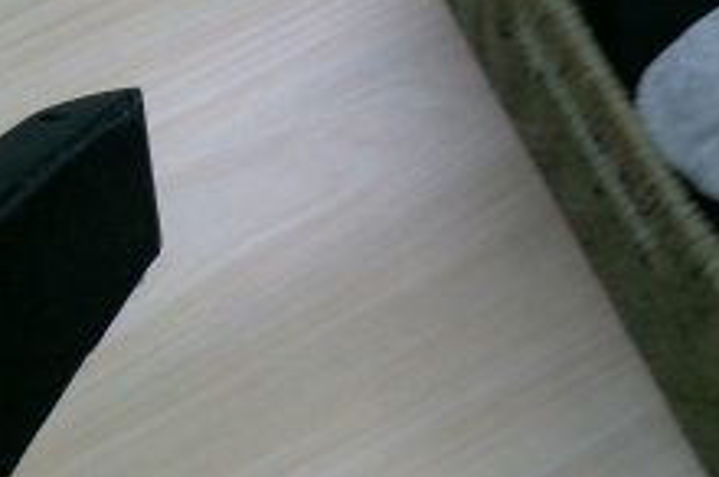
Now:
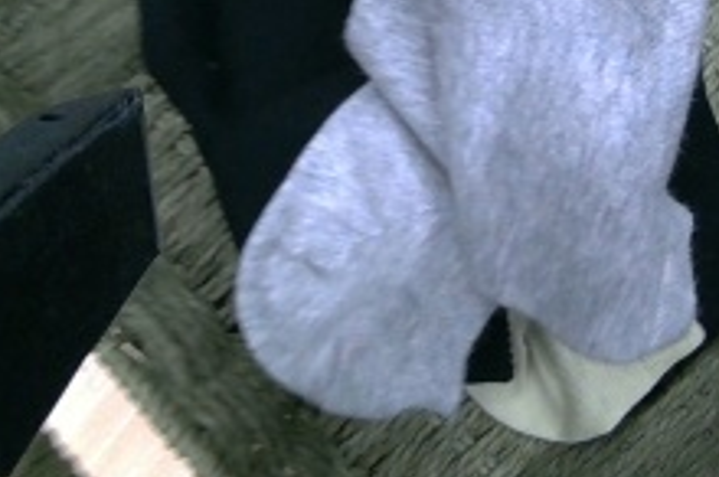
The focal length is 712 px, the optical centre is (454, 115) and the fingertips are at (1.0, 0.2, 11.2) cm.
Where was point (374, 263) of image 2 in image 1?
out of view
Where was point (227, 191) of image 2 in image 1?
[614, 42]
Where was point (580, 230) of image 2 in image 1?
out of view
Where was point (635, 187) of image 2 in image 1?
out of view
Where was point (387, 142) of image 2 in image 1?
out of view
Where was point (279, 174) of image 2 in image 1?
[667, 39]
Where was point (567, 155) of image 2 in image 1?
out of view
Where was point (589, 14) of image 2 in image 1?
out of view
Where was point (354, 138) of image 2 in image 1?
out of view
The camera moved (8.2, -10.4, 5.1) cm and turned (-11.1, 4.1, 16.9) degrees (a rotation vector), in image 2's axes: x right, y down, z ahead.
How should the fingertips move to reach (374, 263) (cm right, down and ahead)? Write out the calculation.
Match in image 1: out of view, so can't triangulate
Estimated depth ≈ 16.6 cm
Right of the camera = (x - centre x) × depth / focal length = (374 - 454) × 16.6 / 712 = -1.9 cm
Down from the camera = (y - centre y) × depth / focal length = (263 - 115) × 16.6 / 712 = 3.5 cm
Offset = (right, down, depth) - fingertips = (-1.9, 3.5, 16.6) - (1.0, 0.2, 11.2) = (-2.9, 3.3, 5.4) cm
Between the fingers? no
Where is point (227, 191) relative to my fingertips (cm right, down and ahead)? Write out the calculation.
Match in image 1: (614, 42)
Lens distortion: small
Without the rotation = (614, 42) rotated by (11.1, -4.1, -16.9) degrees = (518, -136)
Shift in y = -136 - 191 = -327 px
Pixels from centre = -136 - 115 = -251 px
Depth = (focal length × move down - pixels from centre × move ahead) / shift = (712 × (-10.4) - (-251) × 5.1) / (-327) = (-7404.8 - (-1280.1)) / (-327) = -6124.7 / (-327) = 18.7 cm
Right of the camera = (x - centre x) × depth / focal length = (227 - 454) × 18.7 / 712 = -6.0 cm
Down from the camera = (y - centre y) × depth / focal length = (191 - 115) × 18.7 / 712 = 2.0 cm
Offset = (right, down, depth) - fingertips = (-6.0, 2.0, 18.7) - (1.0, 0.2, 11.2) = (-7.0, 1.8, 7.5) cm
Between the fingers? no
